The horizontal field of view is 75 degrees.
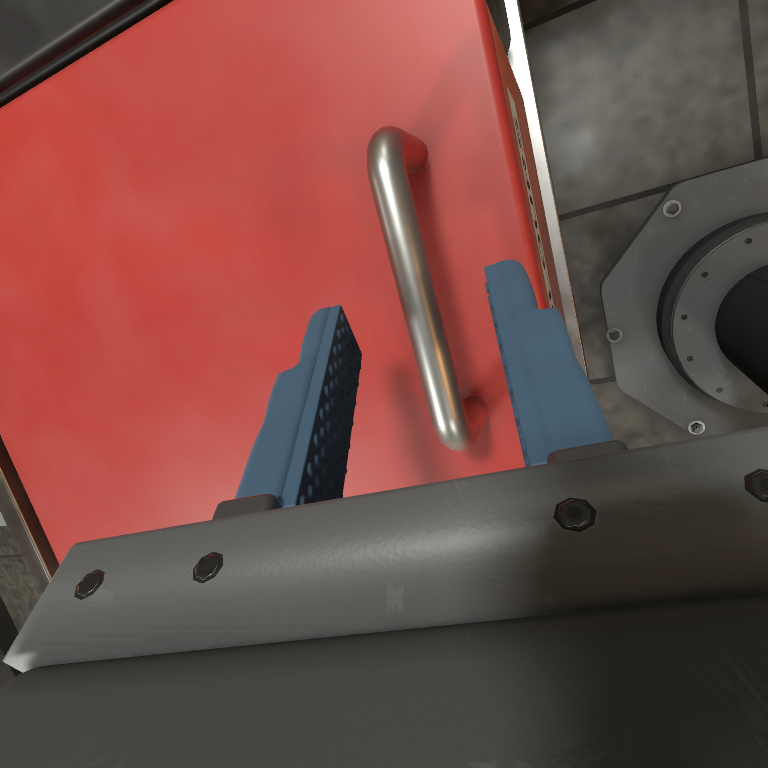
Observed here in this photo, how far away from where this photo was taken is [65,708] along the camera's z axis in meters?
0.061

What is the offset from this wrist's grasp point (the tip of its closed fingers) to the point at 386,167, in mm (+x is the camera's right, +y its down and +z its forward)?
(-10, -42, -4)

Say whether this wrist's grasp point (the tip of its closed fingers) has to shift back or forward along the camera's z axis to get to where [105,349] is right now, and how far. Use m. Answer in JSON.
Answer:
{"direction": "forward", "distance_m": 0.111}

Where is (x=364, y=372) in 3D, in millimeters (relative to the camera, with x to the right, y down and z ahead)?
(-8, -5, 217)

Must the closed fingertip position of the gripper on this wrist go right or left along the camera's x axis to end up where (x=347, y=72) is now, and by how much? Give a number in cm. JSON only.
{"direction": "left", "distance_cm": 2.4}

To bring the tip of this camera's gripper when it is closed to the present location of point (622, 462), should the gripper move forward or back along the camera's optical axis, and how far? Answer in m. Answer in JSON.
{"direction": "back", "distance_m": 0.089}

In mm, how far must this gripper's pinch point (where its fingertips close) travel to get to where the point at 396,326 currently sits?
53

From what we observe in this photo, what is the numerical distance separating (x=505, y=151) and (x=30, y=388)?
28.7cm

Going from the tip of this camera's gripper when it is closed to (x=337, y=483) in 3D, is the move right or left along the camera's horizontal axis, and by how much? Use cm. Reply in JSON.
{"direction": "left", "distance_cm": 2.1}

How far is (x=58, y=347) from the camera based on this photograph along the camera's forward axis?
0.275 metres

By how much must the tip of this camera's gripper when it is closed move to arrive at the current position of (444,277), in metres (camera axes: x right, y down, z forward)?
(0.013, -0.019, 0.041)

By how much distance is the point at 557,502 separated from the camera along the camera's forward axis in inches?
2.44

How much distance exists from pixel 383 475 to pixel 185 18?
0.203 meters

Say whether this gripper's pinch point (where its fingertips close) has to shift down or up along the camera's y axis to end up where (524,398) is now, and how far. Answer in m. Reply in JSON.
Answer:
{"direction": "down", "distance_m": 0.024}

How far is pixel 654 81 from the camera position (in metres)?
0.792

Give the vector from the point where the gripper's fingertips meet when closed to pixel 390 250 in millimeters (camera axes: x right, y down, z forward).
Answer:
(-9, -20, 3)

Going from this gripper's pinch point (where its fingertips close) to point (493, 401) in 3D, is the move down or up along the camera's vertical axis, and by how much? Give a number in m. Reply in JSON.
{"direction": "down", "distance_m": 0.029}

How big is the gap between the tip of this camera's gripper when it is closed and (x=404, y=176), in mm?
41

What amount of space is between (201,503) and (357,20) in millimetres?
233

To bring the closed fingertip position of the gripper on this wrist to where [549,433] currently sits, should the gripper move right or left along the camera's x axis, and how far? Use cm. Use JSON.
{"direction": "right", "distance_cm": 1.8}
